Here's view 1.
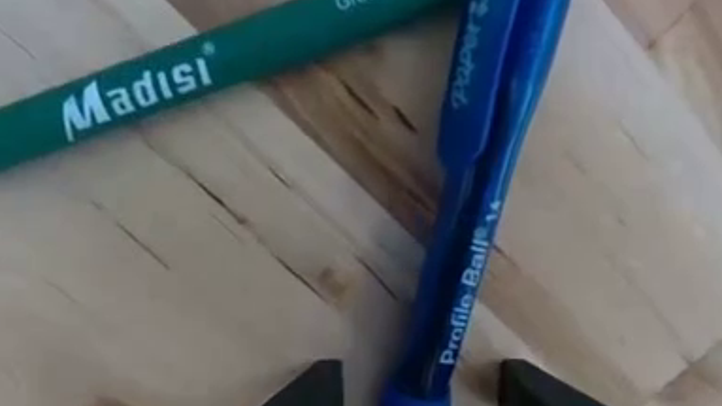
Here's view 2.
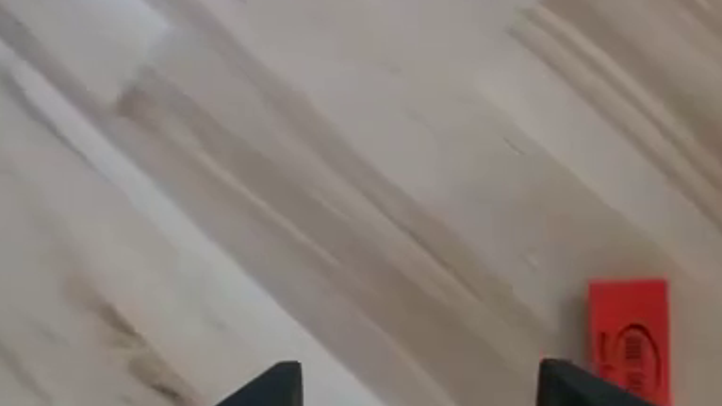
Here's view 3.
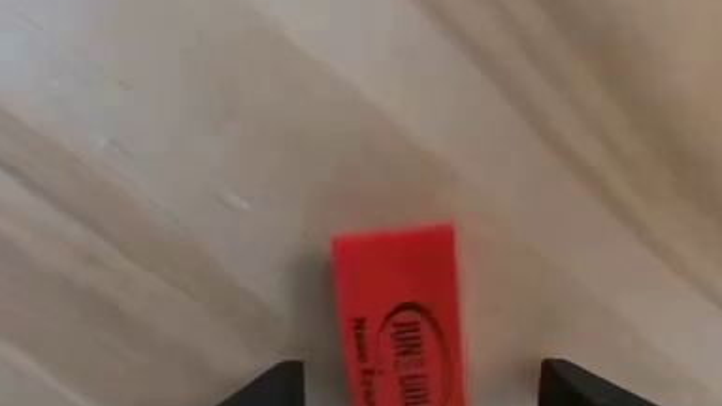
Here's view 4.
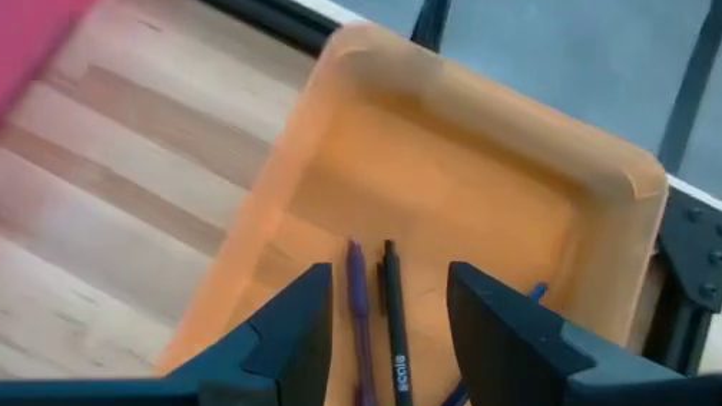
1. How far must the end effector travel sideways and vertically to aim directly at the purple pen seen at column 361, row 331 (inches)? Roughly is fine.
Left 0 inches, down 4 inches
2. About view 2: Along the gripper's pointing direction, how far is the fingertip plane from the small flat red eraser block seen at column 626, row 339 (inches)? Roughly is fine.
2 inches
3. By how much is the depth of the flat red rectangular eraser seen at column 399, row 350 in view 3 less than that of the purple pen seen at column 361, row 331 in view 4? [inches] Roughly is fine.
6 inches
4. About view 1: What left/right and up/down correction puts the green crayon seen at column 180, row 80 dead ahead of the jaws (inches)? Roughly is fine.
Left 1 inch, up 2 inches
